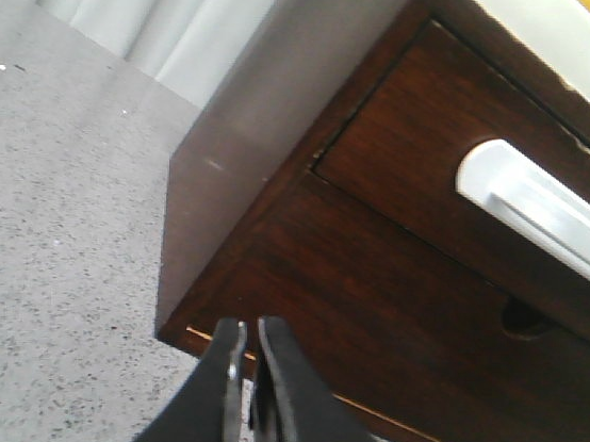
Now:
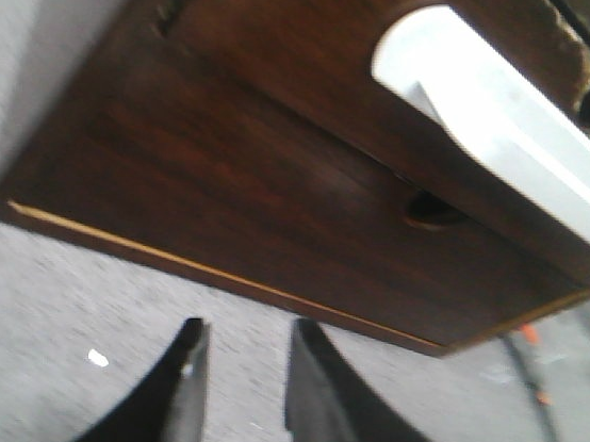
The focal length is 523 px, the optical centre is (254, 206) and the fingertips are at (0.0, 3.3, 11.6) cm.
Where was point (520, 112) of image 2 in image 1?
[571, 209]
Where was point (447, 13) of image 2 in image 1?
[503, 143]
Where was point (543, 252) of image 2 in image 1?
out of view
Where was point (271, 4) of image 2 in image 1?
[384, 145]
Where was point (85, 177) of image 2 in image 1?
[245, 294]
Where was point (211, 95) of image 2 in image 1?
[342, 217]
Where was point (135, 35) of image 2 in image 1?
[296, 172]
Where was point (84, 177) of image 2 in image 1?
[244, 294]
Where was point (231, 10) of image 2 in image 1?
[358, 150]
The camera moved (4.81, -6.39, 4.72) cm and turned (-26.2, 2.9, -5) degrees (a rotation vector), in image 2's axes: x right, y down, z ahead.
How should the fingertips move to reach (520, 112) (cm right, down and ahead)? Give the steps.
Same point in image 1: (571, 209)
Lens distortion: small
Without the rotation = (571, 209) rotated by (26.2, -2.9, 5) degrees = (573, -13)
Shift in y = -13 - 112 = -125 px
Pixels from centre = -13 - 206 = -219 px
Depth = (focal length × move down - pixels from centre × move ahead) / shift = (523 × (-6.39) - (-219) × 4.72) / (-125) = (-3341.97 - (-1033.68)) / (-125) = -2308.29 / (-125) = 18.5 cm
Right of the camera = (x - centre x) × depth / focal length = (520 - 254) × 18.5 / 523 = 9.4 cm
Down from the camera = (y - centre y) × depth / focal length = (112 - 206) × 18.5 / 523 = -3.3 cm
From the fingertips = (right, down, depth) - fingertips = (9.4, -3.3, 18.5) - (0.0, 3.3, 11.6) = (9.4, -6.6, 6.9) cm
Would the fingertips close on that exact spot? no
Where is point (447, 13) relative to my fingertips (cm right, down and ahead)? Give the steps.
Same point in image 1: (503, 143)
Lens distortion: small
Without the rotation = (503, 143) rotated by (26.2, -2.9, 5) degrees = (526, -102)
Shift in y = -102 - 13 = -115 px
Pixels from centre = -102 - 206 = -308 px
Depth = (focal length × move down - pixels from centre × move ahead) / shift = (523 × (-6.39) - (-308) × 4.72) / (-115) = (-3341.97 - (-1453.76)) / (-115) = -1888.21 / (-115) = 16.4 cm
Right of the camera = (x - centre x) × depth / focal length = (447 - 254) × 16.4 / 523 = 6.1 cm
Down from the camera = (y - centre y) × depth / focal length = (13 - 206) × 16.4 / 523 = -6.1 cm
From the fingertips = (right, down, depth) - fingertips = (6.1, -6.1, 16.4) - (0.0, 3.3, 11.6) = (6.1, -9.4, 4.8) cm
Would the fingertips close on that exact spot? no
